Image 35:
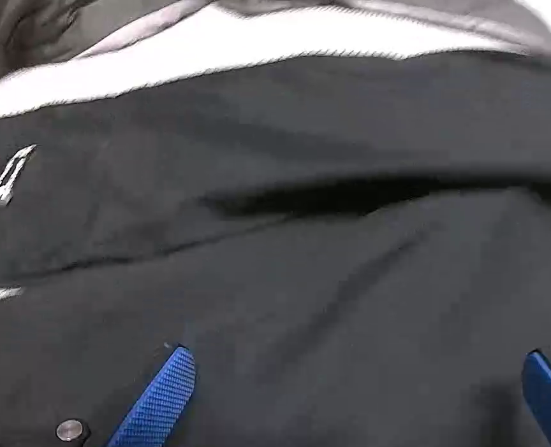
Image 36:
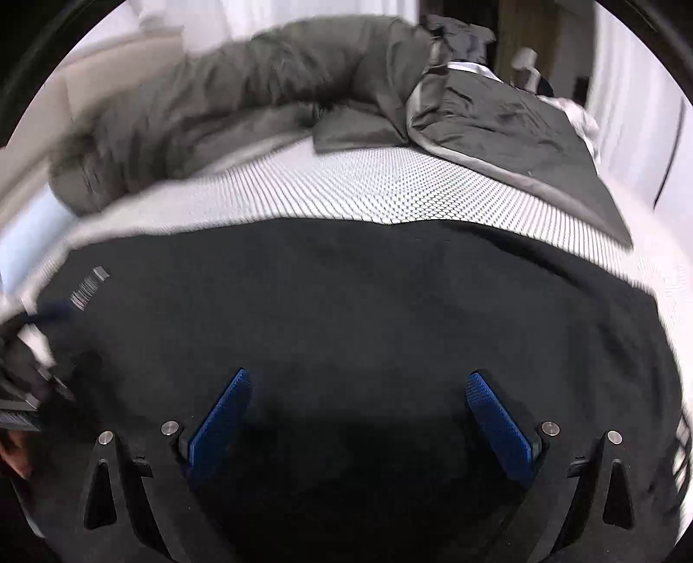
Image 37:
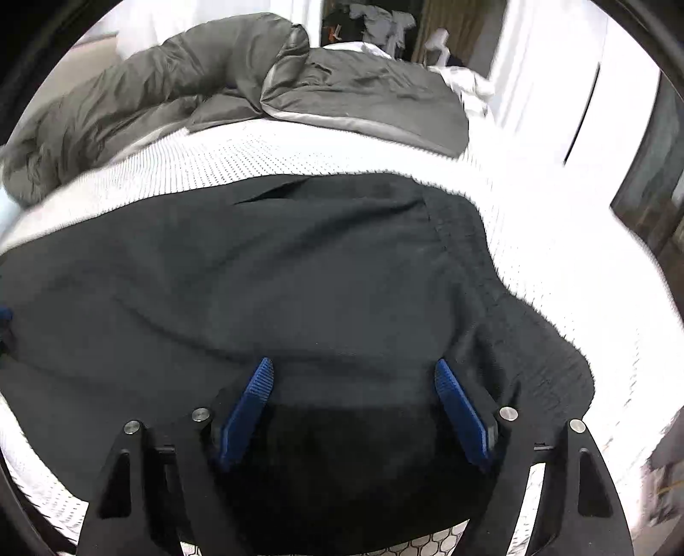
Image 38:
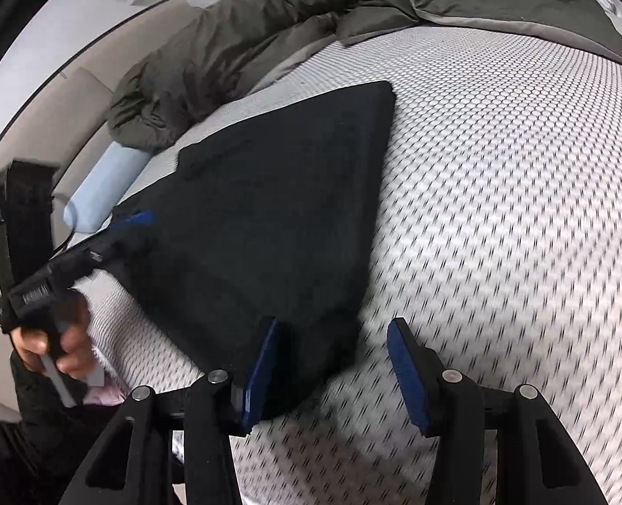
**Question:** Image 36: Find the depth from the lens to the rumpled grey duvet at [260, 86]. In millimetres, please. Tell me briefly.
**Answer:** Looks like 387 millimetres.

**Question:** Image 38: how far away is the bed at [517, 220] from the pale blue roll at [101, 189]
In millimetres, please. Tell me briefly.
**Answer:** About 1013 millimetres apart.

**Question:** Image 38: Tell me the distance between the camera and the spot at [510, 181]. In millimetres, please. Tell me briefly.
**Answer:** Approximately 142 millimetres.

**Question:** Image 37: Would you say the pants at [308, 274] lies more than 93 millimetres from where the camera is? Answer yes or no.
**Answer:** yes

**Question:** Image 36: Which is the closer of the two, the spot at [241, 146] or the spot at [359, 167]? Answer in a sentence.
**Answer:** The spot at [359, 167] is closer to the camera.

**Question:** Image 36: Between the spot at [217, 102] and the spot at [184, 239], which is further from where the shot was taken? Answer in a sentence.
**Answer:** That's the spot at [217, 102].

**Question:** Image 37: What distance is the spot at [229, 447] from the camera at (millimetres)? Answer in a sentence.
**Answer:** It's 60 millimetres away.

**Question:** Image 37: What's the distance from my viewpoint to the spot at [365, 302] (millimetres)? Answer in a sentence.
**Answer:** It's about 146 millimetres away.

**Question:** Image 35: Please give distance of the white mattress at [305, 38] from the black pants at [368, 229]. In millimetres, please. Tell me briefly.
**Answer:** Best guess: 413 millimetres.

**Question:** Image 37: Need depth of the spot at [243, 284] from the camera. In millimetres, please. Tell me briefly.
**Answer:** Close to 149 millimetres.

